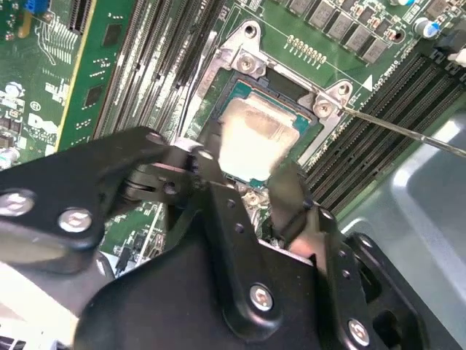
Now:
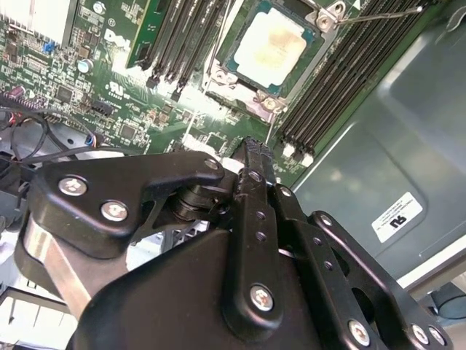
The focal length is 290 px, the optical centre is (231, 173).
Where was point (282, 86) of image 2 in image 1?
[268, 178]
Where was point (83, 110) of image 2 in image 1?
hidden
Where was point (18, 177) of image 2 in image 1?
out of view
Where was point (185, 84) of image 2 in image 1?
hidden
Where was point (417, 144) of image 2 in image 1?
[454, 301]
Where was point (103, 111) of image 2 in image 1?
hidden
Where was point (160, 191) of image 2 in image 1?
on the gripper
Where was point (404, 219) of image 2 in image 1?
out of view
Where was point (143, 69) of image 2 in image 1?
hidden
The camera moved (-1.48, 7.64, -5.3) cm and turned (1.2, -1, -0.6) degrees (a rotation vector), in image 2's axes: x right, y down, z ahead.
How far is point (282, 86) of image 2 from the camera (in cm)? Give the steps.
Same point in image 1: (268, 178)
Lens distortion: small
Corrected for the turn = (268, 178) rotated by (-1.2, 1, 0.6) degrees = (273, 185)
Disparity in y = 185 - 86 = 99 px
Pixels from centre = 185 - 173 = 12 px
Depth = (focal length · move down - pixels from centre · move ahead) / disparity = (290 · 7.64 - 12 · (-5.3)) / 99 = (2215.6 - (-63.6)) / 99 = 2279.2 / 99 = 23.0 cm
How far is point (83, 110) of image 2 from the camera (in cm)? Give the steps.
Same point in image 1: hidden, so can't triangulate
Estimated depth ≈ 24.9 cm
